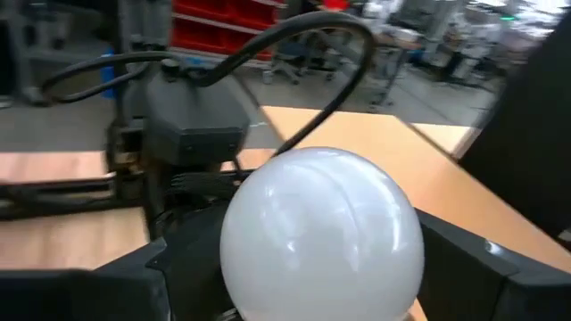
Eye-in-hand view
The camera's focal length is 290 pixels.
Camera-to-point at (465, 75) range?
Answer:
18.2 ft
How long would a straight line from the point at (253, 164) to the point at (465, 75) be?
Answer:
20.3 ft
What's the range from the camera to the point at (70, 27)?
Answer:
7.8 ft
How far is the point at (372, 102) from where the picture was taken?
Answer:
12.3 ft
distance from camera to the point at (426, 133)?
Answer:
4.9 ft
